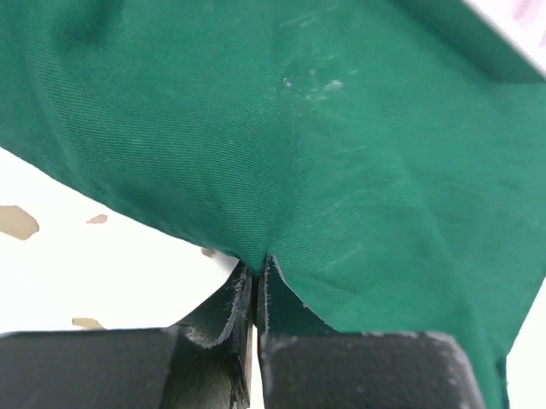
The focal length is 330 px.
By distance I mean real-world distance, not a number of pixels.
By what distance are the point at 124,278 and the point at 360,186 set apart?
133mm

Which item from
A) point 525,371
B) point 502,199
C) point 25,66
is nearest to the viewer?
point 25,66

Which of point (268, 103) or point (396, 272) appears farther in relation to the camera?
point (396, 272)

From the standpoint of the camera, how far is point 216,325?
7.7 cm

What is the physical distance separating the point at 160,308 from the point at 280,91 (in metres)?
0.124

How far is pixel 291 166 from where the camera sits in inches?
6.64

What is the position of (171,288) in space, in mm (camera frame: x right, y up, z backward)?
(-55, -42, -170)

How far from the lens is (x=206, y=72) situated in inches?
5.41

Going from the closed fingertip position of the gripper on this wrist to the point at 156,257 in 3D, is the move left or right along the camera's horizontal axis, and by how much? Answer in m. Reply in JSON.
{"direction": "left", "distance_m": 0.051}

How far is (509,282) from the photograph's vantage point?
308mm

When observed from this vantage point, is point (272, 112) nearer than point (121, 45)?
No

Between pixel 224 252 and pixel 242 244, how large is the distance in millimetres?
12

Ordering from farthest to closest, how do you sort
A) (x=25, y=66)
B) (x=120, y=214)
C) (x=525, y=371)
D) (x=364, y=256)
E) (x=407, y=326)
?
1. (x=525, y=371)
2. (x=407, y=326)
3. (x=364, y=256)
4. (x=120, y=214)
5. (x=25, y=66)

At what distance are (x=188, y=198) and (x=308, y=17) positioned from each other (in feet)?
0.326

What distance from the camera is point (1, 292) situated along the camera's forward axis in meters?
0.138

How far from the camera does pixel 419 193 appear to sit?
0.216 meters

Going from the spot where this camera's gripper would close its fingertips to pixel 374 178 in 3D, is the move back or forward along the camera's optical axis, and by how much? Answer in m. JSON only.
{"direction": "forward", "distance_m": 0.044}

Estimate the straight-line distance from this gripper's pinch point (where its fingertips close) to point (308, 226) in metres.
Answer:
0.044

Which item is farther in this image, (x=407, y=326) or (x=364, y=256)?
(x=407, y=326)

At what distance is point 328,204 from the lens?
0.186 metres

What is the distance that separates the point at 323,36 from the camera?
0.518ft

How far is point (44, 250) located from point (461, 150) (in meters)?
0.248

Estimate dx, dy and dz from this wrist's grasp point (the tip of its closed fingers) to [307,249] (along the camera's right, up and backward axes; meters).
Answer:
(0.024, 0.001, -0.035)

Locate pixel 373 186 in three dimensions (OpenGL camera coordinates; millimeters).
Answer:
(55, 12, -194)

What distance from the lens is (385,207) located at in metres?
0.203

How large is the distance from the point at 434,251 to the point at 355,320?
0.075 m

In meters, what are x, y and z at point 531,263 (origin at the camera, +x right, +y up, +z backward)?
(0.245, -0.055, -0.317)
